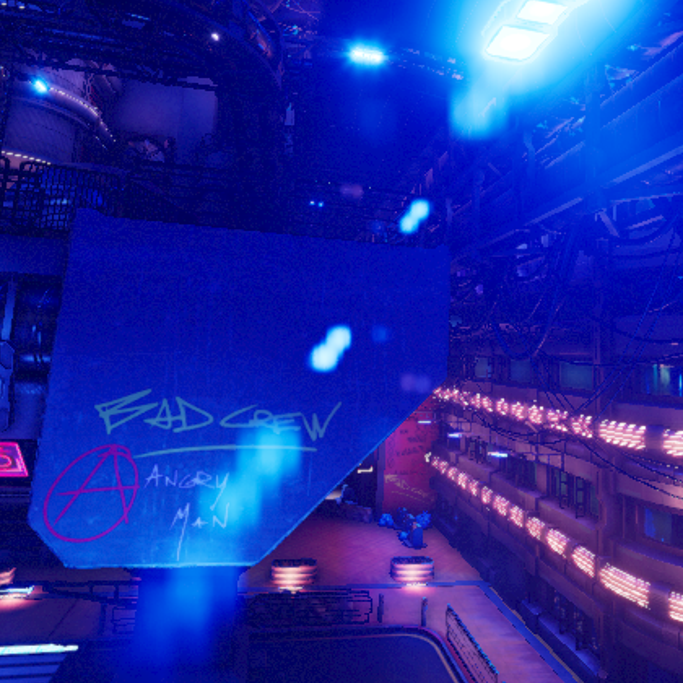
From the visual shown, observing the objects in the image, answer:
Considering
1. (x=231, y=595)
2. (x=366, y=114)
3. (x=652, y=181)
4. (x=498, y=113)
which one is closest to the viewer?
(x=652, y=181)

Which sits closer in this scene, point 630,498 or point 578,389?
point 630,498

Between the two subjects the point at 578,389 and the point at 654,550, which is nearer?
the point at 654,550

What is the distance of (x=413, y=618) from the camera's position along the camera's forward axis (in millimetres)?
24401

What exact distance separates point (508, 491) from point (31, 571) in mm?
23493

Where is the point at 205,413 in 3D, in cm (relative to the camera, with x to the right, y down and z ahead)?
(-245, 124, 1003)

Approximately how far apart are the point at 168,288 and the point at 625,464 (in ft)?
53.5

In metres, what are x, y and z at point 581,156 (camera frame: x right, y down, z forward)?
(4.27, -3.29, 8.61)

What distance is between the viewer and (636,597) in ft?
54.9

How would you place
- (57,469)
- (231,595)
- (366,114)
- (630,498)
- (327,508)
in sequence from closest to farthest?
(57,469) → (231,595) → (366,114) → (630,498) → (327,508)

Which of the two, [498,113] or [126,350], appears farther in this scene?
[498,113]

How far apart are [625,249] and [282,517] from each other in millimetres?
15033

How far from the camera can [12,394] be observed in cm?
962

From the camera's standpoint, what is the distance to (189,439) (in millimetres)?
9997

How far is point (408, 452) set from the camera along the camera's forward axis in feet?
125

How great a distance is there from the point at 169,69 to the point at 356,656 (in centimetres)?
2598

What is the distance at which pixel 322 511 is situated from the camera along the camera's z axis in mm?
39153

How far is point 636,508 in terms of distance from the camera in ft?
58.9

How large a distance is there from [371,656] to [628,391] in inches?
554

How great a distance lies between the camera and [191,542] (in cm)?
999

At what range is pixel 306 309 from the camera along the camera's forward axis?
10.3 metres

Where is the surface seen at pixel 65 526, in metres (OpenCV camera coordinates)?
(-4.63, 3.03, 9.72)

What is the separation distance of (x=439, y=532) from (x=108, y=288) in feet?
103
